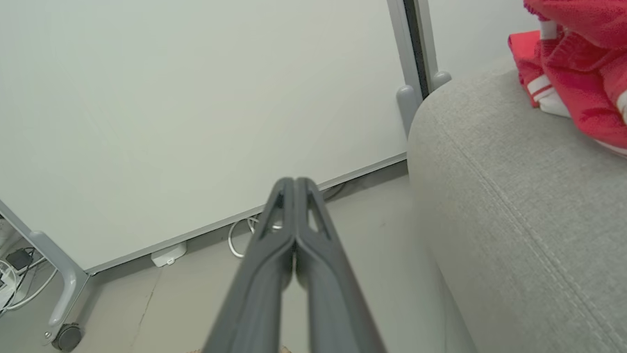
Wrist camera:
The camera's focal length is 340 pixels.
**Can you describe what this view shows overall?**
A grey gripper points forward over a pale floor, toward a large white panel standing on a frame with wheels. A rounded grey piece of upholstered furniture is on the right, with red and white fabric lying on top of it. Some white cables can be seen on the floor near the panel.

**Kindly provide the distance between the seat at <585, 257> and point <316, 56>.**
571 millimetres

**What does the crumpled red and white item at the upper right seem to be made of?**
It seems to be made of soft cloth.

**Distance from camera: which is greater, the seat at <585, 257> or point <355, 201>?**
point <355, 201>

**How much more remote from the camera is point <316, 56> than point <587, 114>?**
431 millimetres

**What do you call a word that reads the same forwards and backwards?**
It is called a palindrome.

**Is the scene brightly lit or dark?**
It is brightly lit, with soft and fairly even light.

